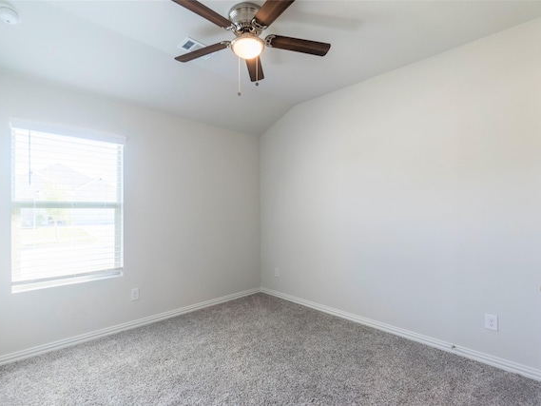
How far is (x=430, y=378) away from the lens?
206 centimetres

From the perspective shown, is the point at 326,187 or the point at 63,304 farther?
the point at 326,187

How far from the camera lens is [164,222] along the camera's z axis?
3.12 metres

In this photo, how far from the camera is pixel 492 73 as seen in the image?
88.6 inches

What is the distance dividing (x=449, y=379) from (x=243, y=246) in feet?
8.40

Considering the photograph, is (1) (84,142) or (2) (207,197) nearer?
(1) (84,142)

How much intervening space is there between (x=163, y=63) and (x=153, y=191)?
4.20ft

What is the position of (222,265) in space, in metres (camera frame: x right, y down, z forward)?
(-0.63, 0.82, 3.68)

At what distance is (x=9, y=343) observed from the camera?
7.11 ft

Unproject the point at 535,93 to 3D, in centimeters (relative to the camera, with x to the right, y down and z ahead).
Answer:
(186, -77, 208)

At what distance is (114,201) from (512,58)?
11.7 feet

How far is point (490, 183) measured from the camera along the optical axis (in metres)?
2.26

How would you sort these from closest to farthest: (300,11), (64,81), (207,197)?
1. (300,11)
2. (64,81)
3. (207,197)

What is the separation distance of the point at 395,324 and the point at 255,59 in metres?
2.65

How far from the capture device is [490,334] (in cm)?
226

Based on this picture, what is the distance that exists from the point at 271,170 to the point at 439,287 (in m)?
2.36

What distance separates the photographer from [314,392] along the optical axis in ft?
6.24

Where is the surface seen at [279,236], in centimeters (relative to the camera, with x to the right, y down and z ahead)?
(11, 45, 385)

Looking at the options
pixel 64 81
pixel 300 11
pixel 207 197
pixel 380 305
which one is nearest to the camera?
pixel 300 11

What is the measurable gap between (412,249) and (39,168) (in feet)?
11.0

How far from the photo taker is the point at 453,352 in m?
2.41

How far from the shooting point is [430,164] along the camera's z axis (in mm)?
2555

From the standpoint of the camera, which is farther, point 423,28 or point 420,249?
point 420,249
